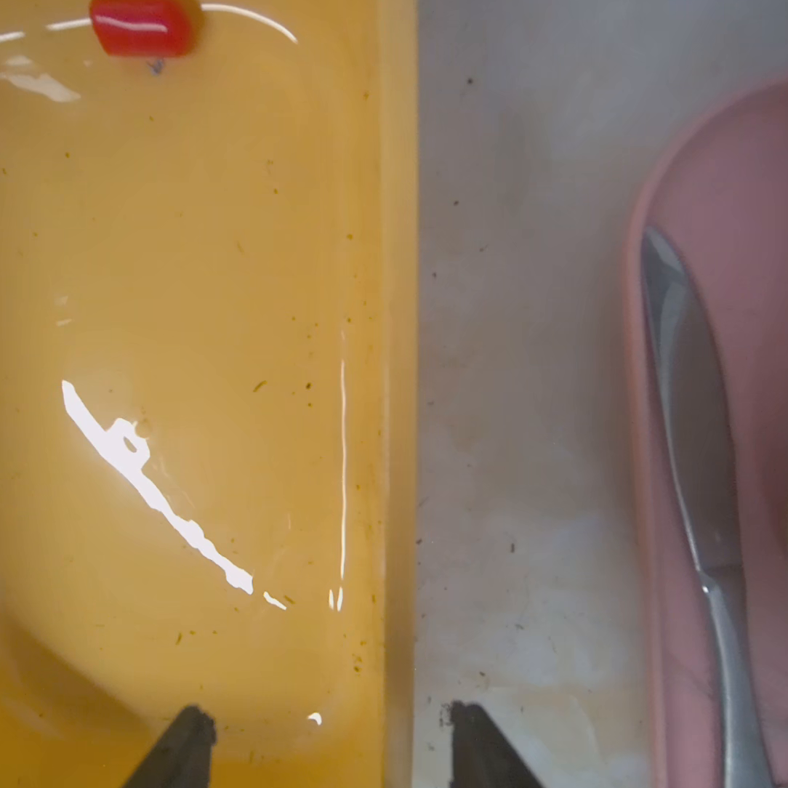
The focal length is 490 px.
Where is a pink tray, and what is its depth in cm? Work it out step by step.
Location: (743, 195)
Opposite edges: (772, 83), (779, 782)
Size in the image = √((779 - 772)² + (782 - 83)²) = 699 px
Actual size ≈ 18.9 cm
Distance = focal length · actual size / size in the image = 490 · 18.9 / 699 = 13.2 cm
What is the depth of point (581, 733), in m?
0.164
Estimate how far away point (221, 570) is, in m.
0.163
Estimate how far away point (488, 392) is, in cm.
14.5
